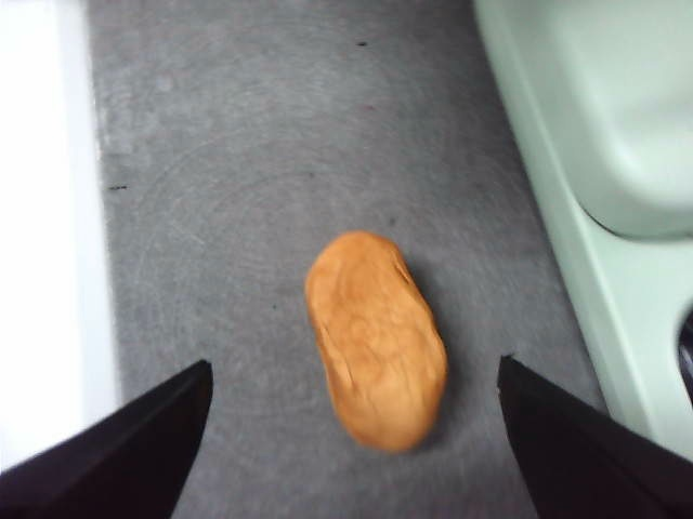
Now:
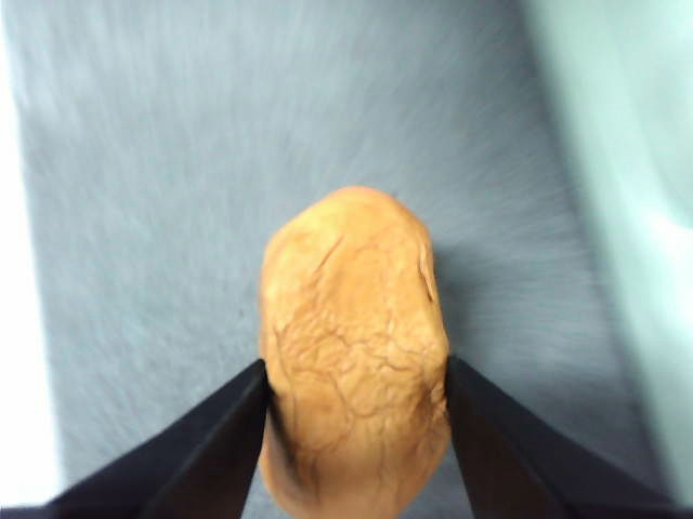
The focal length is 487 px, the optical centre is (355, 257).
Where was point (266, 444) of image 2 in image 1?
moved
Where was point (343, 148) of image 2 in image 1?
[355, 182]
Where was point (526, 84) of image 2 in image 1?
[495, 138]
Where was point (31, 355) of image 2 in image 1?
[105, 336]
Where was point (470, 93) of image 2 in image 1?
[453, 143]
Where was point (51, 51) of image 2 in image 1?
[127, 101]
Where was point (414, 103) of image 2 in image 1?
[410, 149]
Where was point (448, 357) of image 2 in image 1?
on the gripper
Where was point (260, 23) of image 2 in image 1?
[292, 86]
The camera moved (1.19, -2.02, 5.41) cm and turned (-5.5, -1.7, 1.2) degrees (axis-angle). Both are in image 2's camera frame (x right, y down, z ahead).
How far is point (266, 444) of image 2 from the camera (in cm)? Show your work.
In image 1: it moved, so can't triangulate
Depth by eye ≈ 11.6 cm
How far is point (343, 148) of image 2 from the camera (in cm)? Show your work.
In image 1: (355, 182)
Lens distortion: small
Corrected for the turn = (355, 182) rotated by (5.5, 1.7, -1.2) degrees = (368, 133)
Shift in x = 368 - 343 = 25 px
Pixels from centre = 368 - 355 = 13 px
Depth = (focal length × move right - pixels from centre × move ahead) / shift = (487 × 1.19 - 13 × 5.41) / 25 = (579.53 - 70.33) / 25 = 509.2 / 25 = 20.4 cm
